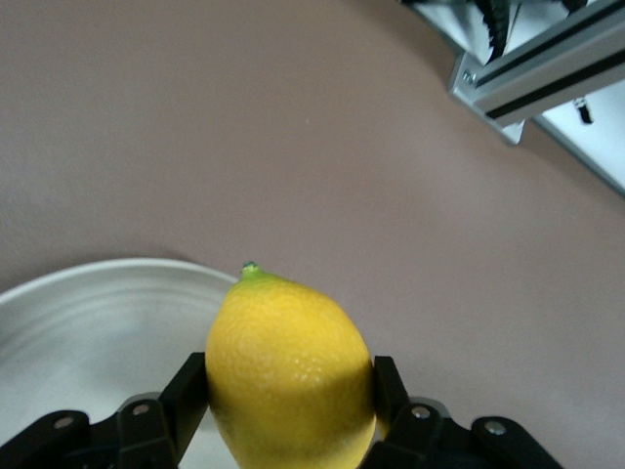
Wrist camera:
the lemon seen at (291, 367) distance from lens - 13 cm.
the spot at (207, 21) distance from lens - 22 cm.
the spot at (542, 78) distance from lens - 25 cm.
the spot at (111, 23) distance from lens - 20 cm.
the spot at (383, 331) distance from lens - 25 cm.
